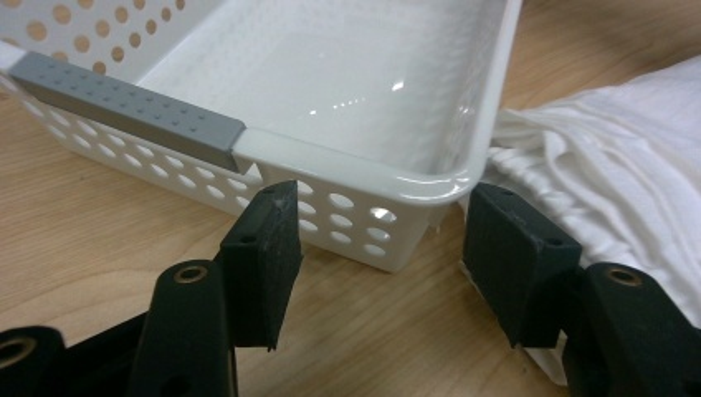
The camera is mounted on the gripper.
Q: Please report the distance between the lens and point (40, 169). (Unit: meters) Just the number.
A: 0.188
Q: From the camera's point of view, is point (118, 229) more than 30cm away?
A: No
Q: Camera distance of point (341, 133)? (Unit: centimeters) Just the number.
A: 21.1
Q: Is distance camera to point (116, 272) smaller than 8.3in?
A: Yes
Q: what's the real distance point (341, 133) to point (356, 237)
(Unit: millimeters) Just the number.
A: 96
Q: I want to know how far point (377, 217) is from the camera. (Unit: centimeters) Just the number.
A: 10.5
